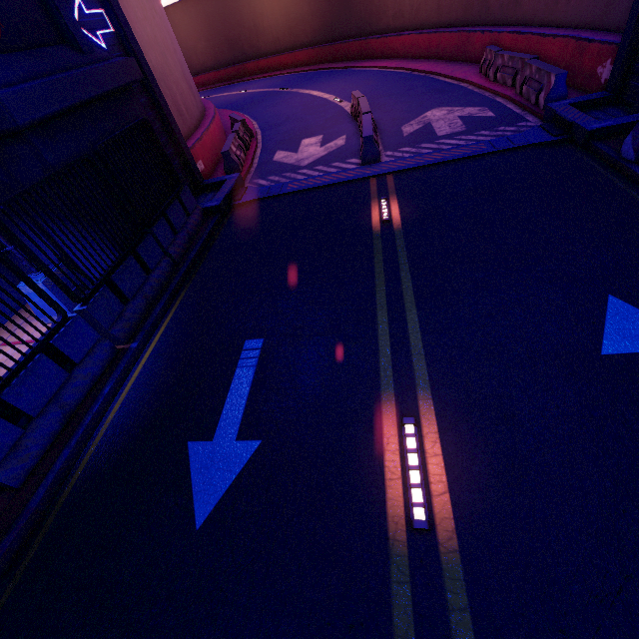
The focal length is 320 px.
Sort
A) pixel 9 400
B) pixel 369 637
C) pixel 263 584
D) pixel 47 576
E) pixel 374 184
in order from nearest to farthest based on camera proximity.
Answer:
pixel 369 637
pixel 263 584
pixel 47 576
pixel 9 400
pixel 374 184

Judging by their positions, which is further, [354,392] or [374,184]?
[374,184]

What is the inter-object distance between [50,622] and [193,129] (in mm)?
15433

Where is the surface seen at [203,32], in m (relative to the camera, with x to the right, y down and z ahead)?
(-13.09, -32.32, 35.97)

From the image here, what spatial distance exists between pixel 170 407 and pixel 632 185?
380 inches

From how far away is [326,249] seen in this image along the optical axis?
7355 mm

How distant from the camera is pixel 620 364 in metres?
3.95

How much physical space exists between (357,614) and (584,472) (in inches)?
104

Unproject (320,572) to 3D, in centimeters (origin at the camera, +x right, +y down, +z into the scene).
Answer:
(1, 253, 319)

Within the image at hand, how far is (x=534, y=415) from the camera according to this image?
12.3 ft

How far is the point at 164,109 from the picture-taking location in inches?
391

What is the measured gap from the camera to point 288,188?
33.8 feet

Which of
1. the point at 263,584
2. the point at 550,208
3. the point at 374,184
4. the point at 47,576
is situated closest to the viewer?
the point at 263,584

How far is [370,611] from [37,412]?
5268 millimetres

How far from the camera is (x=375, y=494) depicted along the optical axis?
11.7ft

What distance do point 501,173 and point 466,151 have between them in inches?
66.8

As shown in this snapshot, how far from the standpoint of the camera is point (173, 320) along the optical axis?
22.2 ft

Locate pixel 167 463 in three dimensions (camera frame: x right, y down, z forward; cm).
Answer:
(-212, 201, 444)

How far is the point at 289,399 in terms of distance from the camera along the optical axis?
4.71 m

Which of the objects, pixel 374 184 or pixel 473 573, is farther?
pixel 374 184

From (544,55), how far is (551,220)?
10016 millimetres

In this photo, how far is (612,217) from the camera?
231 inches

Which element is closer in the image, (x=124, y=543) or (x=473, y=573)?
(x=473, y=573)
